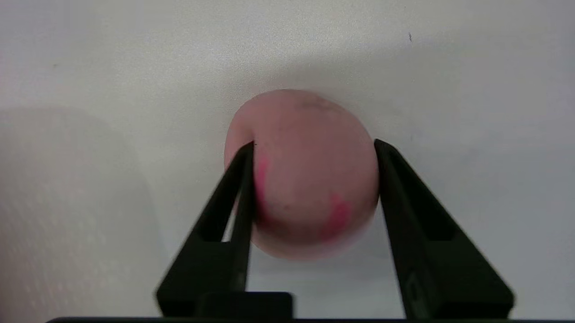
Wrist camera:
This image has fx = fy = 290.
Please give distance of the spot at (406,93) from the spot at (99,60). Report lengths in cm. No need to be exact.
20 cm.
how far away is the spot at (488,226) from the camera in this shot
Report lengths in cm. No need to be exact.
21 cm.
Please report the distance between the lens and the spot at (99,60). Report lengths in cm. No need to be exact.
19 cm.
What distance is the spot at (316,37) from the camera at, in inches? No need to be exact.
7 in.
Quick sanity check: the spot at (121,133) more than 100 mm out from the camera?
Yes.
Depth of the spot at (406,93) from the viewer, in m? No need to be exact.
0.19 m.
